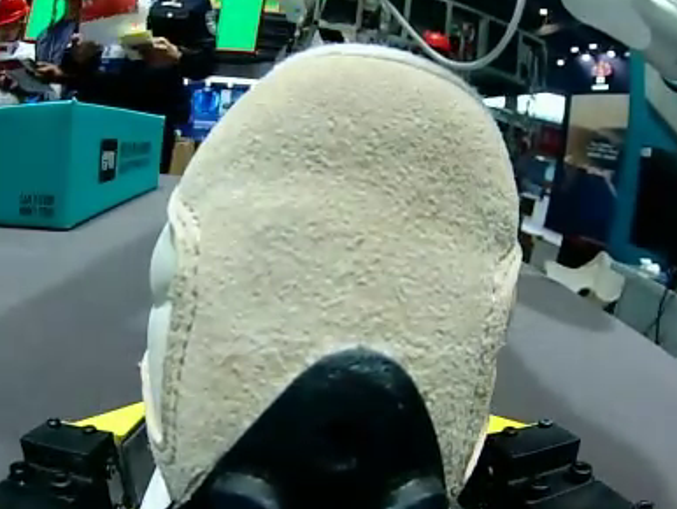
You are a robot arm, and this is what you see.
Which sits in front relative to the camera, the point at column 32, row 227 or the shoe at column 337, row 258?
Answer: shoe at column 337, row 258
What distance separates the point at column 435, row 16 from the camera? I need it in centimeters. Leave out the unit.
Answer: 214.3
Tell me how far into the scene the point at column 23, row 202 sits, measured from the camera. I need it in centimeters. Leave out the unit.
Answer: 29.6
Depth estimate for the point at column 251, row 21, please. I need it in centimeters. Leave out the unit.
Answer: 426.6
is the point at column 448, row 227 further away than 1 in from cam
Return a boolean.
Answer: true
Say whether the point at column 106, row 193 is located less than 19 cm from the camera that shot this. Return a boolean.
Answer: false
